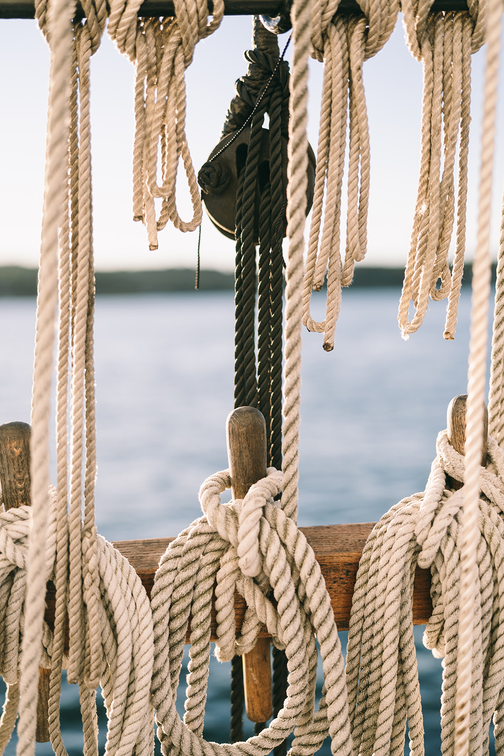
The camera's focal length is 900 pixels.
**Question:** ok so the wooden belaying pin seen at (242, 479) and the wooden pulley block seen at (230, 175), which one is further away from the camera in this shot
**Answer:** wooden pulley block

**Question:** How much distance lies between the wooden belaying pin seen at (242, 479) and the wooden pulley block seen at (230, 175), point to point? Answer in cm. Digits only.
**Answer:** 45.2

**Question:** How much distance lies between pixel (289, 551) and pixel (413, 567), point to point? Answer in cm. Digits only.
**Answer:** 17.2

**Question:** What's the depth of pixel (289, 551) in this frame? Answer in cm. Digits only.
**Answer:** 107.2

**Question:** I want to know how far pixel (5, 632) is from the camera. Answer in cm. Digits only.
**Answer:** 107.5

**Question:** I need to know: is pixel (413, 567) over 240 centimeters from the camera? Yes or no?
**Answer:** No.

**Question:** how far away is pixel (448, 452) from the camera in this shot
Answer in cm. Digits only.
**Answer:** 117.0

